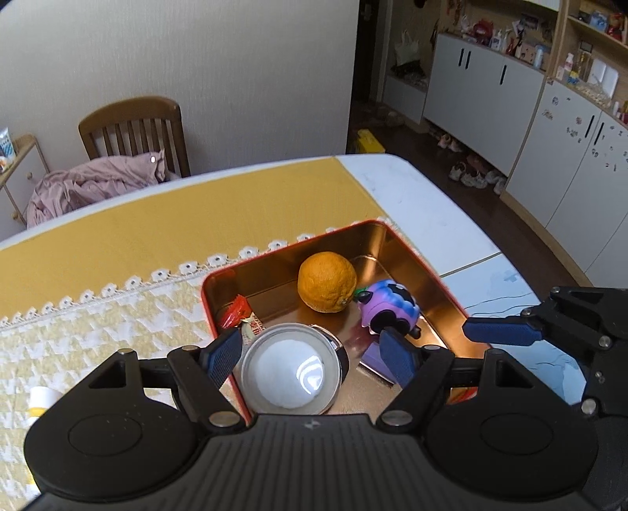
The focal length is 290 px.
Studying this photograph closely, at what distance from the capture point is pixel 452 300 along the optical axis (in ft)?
0.736

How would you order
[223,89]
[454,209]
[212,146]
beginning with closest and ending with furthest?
[454,209], [223,89], [212,146]

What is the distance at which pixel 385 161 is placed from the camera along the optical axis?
48.2cm

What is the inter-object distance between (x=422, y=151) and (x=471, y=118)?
0.497m

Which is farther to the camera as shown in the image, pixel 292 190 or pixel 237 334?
pixel 292 190

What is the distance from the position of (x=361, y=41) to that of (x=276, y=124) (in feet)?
6.527

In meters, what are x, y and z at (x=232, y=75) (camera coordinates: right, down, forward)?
(-0.281, -0.665, 0.864)

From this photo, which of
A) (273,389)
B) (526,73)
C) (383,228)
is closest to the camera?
(273,389)

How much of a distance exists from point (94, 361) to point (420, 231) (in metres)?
0.417

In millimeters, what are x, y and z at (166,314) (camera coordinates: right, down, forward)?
(-147, 52, 271)

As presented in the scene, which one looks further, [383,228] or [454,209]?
[454,209]

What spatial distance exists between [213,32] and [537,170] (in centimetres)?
185.7

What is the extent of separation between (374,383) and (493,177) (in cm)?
210.4

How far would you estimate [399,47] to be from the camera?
84.11 inches

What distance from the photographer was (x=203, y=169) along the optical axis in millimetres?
1093

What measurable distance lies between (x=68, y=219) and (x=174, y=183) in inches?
8.03

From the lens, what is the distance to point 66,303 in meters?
0.265

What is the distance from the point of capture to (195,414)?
0.204 feet

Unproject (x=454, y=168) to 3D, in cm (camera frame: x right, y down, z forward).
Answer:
(98.2, -64.9, 178.2)

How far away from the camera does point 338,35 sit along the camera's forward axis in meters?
0.872

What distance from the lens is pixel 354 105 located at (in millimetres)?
2537

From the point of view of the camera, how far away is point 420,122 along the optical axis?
224.9 centimetres

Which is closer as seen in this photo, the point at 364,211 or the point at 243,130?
the point at 364,211
